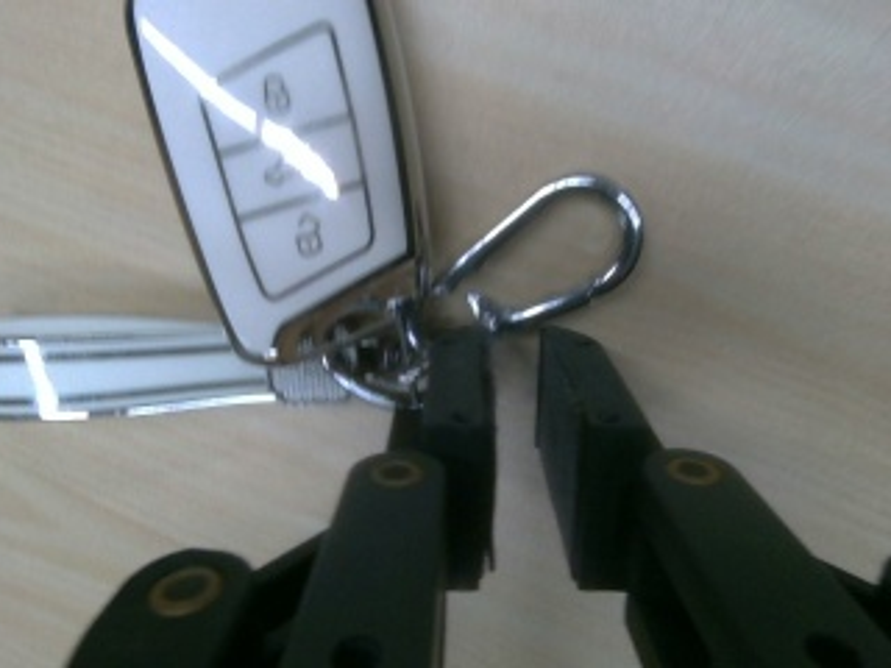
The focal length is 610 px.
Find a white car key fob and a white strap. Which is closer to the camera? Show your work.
White car key fob: at (279, 168), depth ≈ 9.7 cm
White strap: at (90, 366), depth ≈ 12.4 cm
Comparison: 9.7 < 12.4
Answer: white car key fob
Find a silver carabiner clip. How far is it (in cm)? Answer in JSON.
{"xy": [563, 251], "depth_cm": 11.3}
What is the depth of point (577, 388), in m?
0.079
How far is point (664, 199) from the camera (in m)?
0.107
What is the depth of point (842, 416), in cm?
11.2
